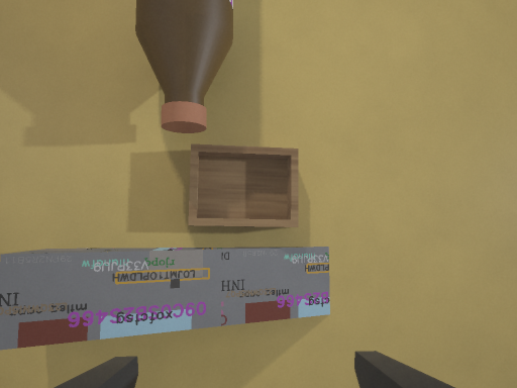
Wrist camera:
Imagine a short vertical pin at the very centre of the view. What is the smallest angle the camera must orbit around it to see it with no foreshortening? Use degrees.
81
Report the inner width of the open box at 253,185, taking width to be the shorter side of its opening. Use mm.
47
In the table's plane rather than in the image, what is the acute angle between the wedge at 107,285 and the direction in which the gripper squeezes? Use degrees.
1
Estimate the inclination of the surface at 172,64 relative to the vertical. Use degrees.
58
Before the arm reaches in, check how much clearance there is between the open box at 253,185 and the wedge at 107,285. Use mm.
15
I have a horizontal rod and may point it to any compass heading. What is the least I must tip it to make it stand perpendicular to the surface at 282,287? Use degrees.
74
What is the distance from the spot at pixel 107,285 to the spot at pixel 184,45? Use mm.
154
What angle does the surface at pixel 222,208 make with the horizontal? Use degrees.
0
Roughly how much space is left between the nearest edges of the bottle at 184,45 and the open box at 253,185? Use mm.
8
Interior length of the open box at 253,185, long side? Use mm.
67
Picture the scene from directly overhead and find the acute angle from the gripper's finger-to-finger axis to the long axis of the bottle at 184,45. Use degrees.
89
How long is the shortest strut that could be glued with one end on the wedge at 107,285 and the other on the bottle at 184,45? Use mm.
81
